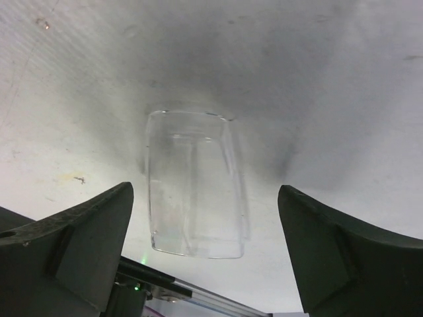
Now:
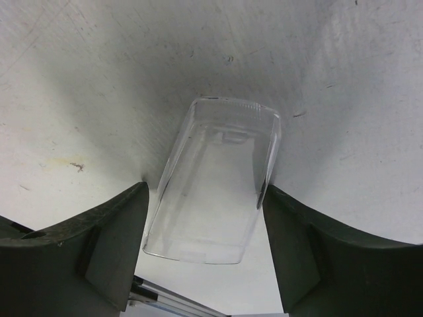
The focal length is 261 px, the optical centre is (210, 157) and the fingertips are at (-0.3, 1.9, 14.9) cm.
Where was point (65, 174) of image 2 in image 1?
[73, 186]
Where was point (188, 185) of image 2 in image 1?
[171, 187]
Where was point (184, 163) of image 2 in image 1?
[161, 168]
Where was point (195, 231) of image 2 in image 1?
[193, 228]
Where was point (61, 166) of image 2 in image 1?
[68, 180]
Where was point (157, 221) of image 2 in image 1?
[157, 220]
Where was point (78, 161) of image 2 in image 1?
[79, 175]
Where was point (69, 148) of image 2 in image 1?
[68, 166]
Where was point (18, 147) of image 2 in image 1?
[34, 168]
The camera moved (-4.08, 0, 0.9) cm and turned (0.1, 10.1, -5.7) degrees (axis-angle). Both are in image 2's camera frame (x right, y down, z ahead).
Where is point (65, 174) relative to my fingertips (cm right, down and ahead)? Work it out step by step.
Match in image 1: (73, 186)
Lens distortion: small
Corrected for the turn = (73, 186) rotated by (-0.1, -10.1, 5.7) degrees = (5, 172)
Parallax in x = 5 - 65 = -60 px
Pixels from centre = 5 - 210 = -205 px
Depth = (focal length * move right - pixels from centre * move ahead) / parallax = (261 * (-4.08) - (-205) * 0.9) / (-60) = (-1064.88 - (-184.5)) / (-60) = -880.38 / (-60) = 14.7 cm
Right of the camera = (x - centre x) * depth / focal length = (65 - 210) * 14.7 / 261 = -8.2 cm
Down from the camera = (y - centre y) * depth / focal length = (174 - 157) * 14.7 / 261 = 1.0 cm
Offset = (right, down, depth) - fingertips = (-8.2, 1.0, 14.7) - (-0.3, 1.9, 14.9) = (-7.9, -0.9, -0.2) cm
Between the fingers? no
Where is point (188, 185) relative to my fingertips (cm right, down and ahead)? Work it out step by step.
Match in image 1: (171, 187)
Lens distortion: small
Corrected for the turn = (171, 187) rotated by (-0.1, -10.1, 5.7) degrees = (119, 182)
Parallax in x = 119 - 188 = -69 px
Pixels from centre = 119 - 210 = -91 px
Depth = (focal length * move right - pixels from centre * move ahead) / parallax = (261 * (-4.08) - (-91) * 0.9) / (-69) = (-1064.88 - (-81.9)) / (-69) = -982.98 / (-69) = 14.2 cm
Right of the camera = (x - centre x) * depth / focal length = (188 - 210) * 14.2 / 261 = -1.2 cm
Down from the camera = (y - centre y) * depth / focal length = (185 - 157) * 14.2 / 261 = 1.5 cm
Offset = (right, down, depth) - fingertips = (-1.2, 1.5, 14.2) - (-0.3, 1.9, 14.9) = (-0.9, -0.4, -0.7) cm
Between the fingers? yes
